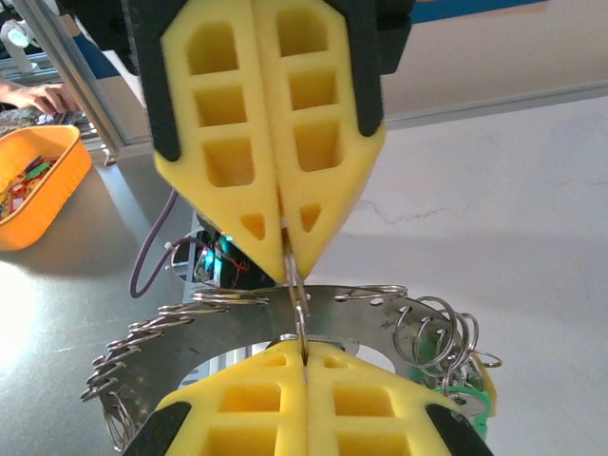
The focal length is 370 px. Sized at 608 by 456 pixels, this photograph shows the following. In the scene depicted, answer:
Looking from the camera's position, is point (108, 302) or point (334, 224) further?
point (108, 302)

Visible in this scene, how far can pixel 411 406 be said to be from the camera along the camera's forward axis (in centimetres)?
6.3

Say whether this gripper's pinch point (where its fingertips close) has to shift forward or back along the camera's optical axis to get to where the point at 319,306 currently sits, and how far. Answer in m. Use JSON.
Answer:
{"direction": "forward", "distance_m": 0.020}

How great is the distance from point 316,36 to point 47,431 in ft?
1.57

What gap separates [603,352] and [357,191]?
42.7cm

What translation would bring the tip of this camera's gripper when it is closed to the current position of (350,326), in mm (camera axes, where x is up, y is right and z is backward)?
(3, 14, -23)

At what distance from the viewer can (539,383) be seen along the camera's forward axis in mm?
360

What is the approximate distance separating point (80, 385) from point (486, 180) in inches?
23.04

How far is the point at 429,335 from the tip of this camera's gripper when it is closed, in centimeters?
4.6

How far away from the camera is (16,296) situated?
1.657ft

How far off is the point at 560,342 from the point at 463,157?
11.90 inches

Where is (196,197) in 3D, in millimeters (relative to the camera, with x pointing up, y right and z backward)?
(7, -23, -81)

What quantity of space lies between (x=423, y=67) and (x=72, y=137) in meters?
0.63

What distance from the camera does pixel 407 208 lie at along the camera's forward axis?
525 mm

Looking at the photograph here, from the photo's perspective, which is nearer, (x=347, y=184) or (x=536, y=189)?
(x=347, y=184)

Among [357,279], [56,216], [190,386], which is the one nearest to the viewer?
[190,386]

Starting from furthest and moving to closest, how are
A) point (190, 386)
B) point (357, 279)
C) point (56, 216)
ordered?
1. point (56, 216)
2. point (357, 279)
3. point (190, 386)

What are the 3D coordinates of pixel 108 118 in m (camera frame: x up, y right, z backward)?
(0.197, -0.347, -0.665)

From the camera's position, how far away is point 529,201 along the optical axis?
0.51 metres

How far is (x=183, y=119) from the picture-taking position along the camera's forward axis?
3.10 inches

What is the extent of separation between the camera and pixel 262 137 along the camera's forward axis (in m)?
0.08

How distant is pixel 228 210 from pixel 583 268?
495 mm

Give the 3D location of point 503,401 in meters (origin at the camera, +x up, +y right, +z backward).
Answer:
(-0.166, 0.193, -0.354)

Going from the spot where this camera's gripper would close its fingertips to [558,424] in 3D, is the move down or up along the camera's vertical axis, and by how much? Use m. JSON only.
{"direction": "down", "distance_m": 0.145}

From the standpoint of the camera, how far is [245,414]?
61 mm

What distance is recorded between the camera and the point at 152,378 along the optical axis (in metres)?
0.12

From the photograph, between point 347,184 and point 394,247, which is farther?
point 394,247
